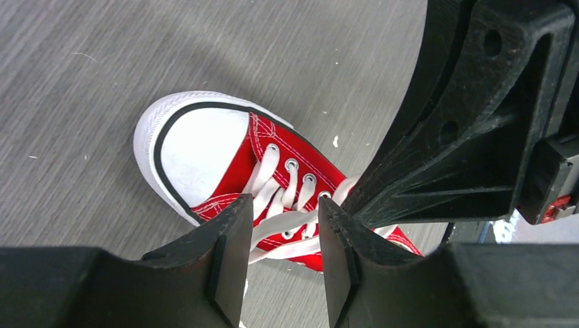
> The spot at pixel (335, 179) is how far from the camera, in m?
Close to 0.207 m.
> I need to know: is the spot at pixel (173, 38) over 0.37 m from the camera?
no
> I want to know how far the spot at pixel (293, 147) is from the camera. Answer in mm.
About 196 mm.
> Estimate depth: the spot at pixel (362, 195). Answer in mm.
Depth: 147 mm.
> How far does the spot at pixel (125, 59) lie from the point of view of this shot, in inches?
7.2 in from the camera.
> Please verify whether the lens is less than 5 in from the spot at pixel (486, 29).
yes
